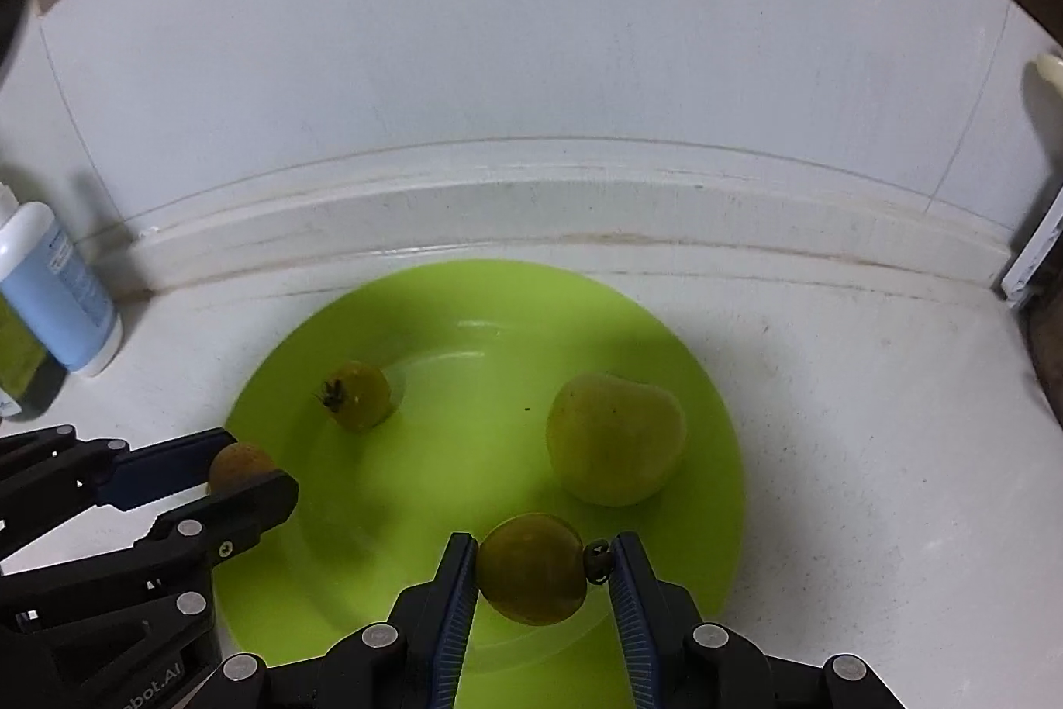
1. For the tan round fruit at pixel [236, 463] to have a larger x coordinate than the big yellow-green fruit at pixel [616, 434], which way must the x-axis increase across the image: right or left?
left
2. Sweeping the big yellow-green fruit at pixel [616, 434] farther from the tan round fruit at pixel [236, 463]: fingers go on which side of the big yellow-green fruit at pixel [616, 434], left or right, in the camera view?
left
